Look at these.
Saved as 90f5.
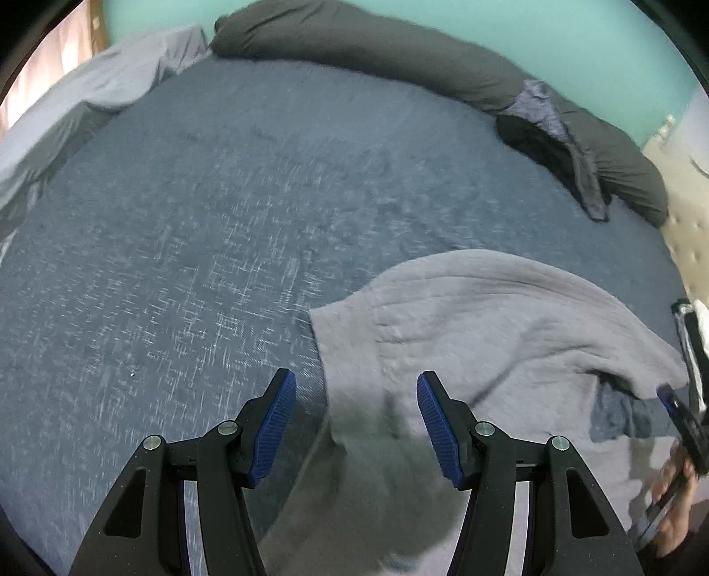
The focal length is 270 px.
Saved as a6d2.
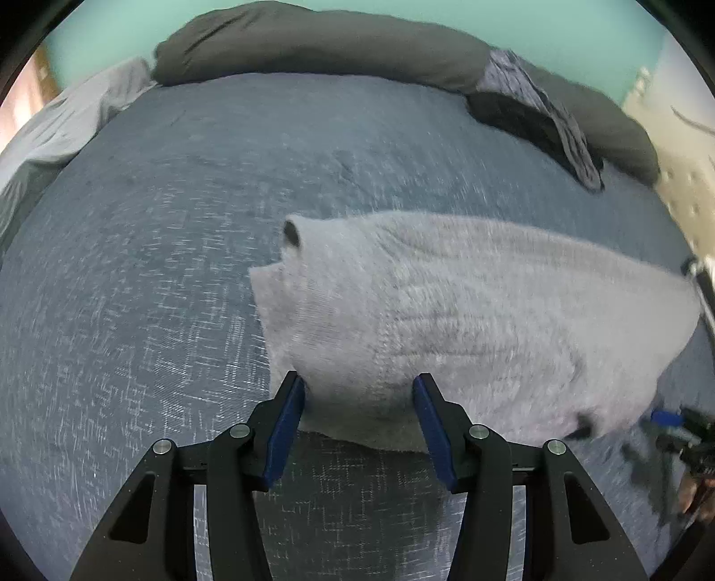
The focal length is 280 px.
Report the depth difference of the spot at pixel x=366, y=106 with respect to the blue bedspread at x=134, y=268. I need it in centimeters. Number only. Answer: 20.4
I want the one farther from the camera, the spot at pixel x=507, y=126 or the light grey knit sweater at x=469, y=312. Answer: spot at pixel x=507, y=126
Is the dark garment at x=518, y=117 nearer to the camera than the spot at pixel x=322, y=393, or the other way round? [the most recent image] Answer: spot at pixel x=322, y=393
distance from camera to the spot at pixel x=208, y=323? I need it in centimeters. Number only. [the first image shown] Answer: 19.2
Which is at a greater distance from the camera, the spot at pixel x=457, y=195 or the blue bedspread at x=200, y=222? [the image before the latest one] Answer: spot at pixel x=457, y=195
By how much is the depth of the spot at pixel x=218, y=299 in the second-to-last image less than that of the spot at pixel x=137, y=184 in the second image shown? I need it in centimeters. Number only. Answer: 3.9
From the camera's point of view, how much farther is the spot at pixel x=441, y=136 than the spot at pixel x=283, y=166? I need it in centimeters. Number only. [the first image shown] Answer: 12.1
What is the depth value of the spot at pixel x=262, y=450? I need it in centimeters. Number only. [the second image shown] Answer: 6.9
